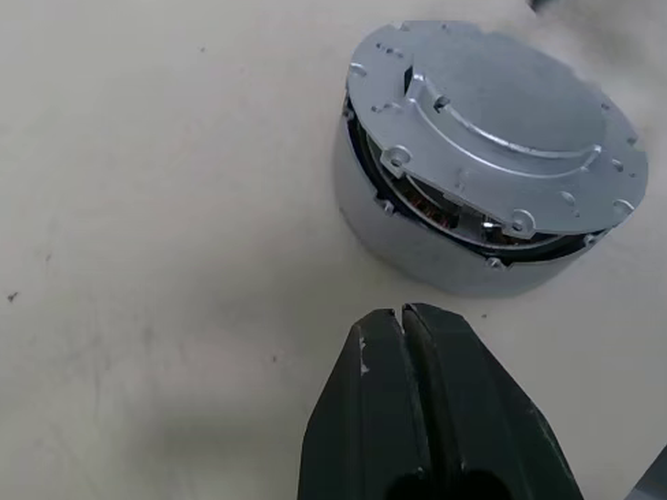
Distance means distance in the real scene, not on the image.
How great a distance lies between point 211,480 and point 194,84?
123mm

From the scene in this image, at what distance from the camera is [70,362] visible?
0.13 meters

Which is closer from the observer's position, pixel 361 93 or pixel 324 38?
pixel 361 93

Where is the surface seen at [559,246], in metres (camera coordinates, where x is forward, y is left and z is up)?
(0.142, -0.060, 0.001)

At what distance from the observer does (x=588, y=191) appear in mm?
140

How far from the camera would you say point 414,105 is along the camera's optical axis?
137 millimetres

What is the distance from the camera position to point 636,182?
0.15 meters

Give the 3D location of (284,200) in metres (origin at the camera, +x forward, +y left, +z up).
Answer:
(0.167, 0.015, 0.015)

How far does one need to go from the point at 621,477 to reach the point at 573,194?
0.293 ft

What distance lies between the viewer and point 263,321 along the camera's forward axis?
14.8cm

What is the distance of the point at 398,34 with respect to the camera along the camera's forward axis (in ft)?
0.49

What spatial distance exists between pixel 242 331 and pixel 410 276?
0.174 ft

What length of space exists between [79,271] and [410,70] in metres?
0.10

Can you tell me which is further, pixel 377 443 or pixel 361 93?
pixel 361 93

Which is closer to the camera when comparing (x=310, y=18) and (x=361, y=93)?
(x=361, y=93)

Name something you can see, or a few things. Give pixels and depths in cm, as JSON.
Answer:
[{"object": "spoked rotor", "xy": [428, 206], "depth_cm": 14.1}, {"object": "lid", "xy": [502, 118], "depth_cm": 13.8}, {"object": "motor housing", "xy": [447, 241], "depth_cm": 14.2}]

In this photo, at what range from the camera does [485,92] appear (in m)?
0.14

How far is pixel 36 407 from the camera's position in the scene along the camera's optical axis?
0.419ft
